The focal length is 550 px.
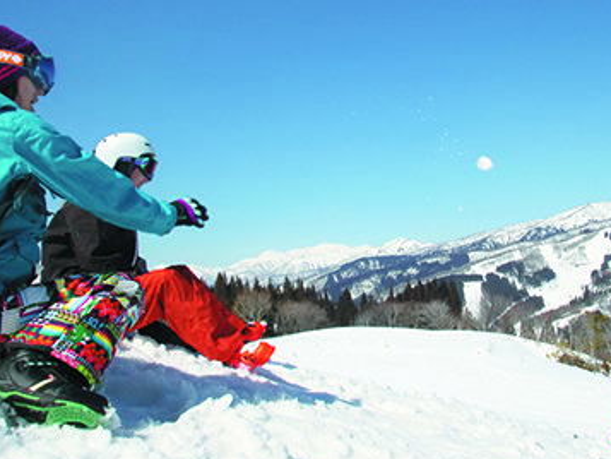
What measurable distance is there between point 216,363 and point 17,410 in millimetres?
2671

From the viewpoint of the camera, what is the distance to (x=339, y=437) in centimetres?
321

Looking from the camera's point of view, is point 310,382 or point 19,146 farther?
point 310,382

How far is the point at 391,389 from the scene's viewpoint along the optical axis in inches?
263

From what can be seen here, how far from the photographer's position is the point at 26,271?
2.93 meters

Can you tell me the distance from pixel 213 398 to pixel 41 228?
1.45m

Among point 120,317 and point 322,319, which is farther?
point 322,319

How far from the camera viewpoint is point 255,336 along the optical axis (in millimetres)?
4627

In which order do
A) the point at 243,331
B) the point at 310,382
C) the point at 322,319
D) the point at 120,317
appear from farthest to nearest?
the point at 322,319 > the point at 310,382 > the point at 243,331 > the point at 120,317

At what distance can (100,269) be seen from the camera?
4.39m

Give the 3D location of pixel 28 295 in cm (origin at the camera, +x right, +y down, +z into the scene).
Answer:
(-133, 31, 291)

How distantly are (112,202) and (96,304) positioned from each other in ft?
1.72

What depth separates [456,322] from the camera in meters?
74.6

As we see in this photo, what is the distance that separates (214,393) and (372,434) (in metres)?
1.11

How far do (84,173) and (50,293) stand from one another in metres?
0.73

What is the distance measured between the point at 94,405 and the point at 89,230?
83.9 inches

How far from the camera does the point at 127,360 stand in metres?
4.57

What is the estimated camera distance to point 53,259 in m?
4.52

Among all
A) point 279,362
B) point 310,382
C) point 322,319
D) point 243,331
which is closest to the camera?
point 243,331

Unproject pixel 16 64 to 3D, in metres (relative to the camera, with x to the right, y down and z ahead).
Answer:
(-1.43, -0.84, 2.90)

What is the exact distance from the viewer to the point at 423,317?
248 ft

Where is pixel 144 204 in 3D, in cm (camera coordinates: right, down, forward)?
(-78, -13, 285)

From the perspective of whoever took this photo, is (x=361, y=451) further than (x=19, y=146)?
Yes
